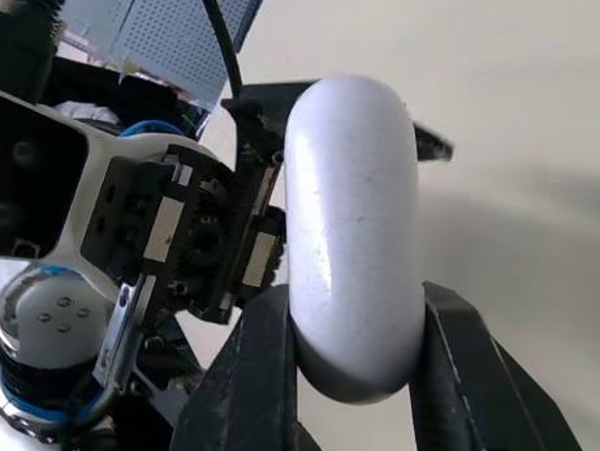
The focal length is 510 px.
| point (363, 299) z-depth (cm) | 7.2 |
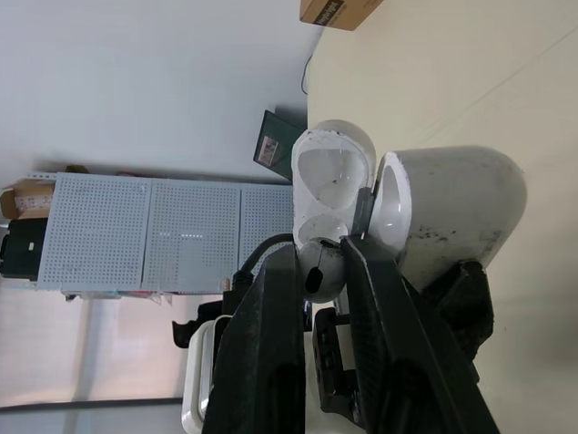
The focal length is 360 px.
| point (414, 202) z-depth (cm) | 8.4 |
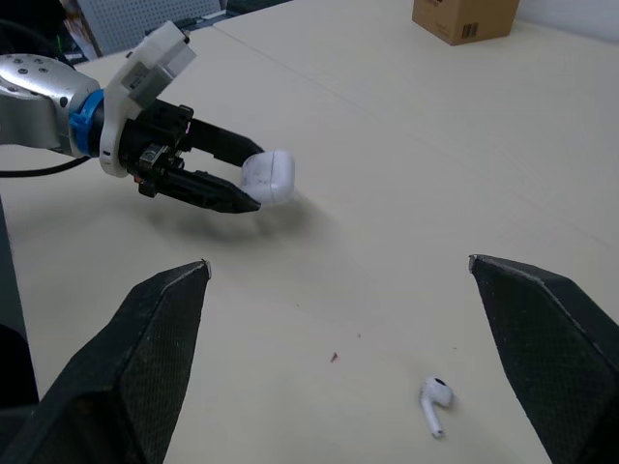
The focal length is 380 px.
| point (515, 39) z-depth (cm) | 59.3 |
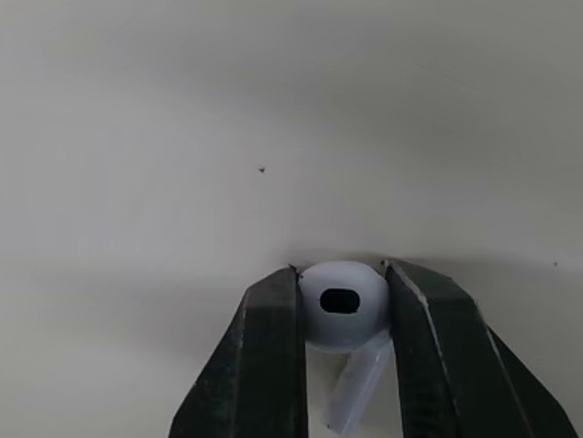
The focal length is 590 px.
| point (399, 130) z-depth (cm) | 10.0 |
